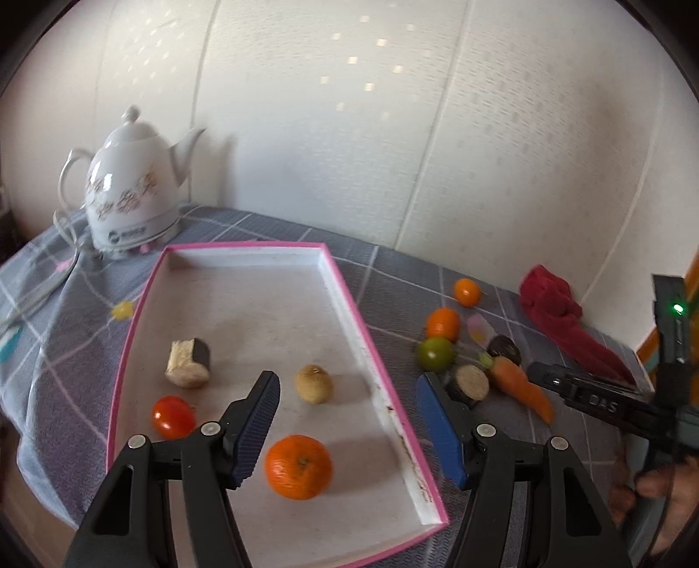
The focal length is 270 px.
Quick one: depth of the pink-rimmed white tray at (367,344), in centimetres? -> Roughly 20.6 cm
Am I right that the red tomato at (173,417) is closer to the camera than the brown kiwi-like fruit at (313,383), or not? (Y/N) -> Y
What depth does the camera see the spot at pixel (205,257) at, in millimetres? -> Roughly 269 mm
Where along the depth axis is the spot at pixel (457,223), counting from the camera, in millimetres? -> Roughly 369 mm
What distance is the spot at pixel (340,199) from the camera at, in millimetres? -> Roughly 383 mm
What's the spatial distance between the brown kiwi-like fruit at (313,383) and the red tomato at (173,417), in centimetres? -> Roughly 9.7 cm
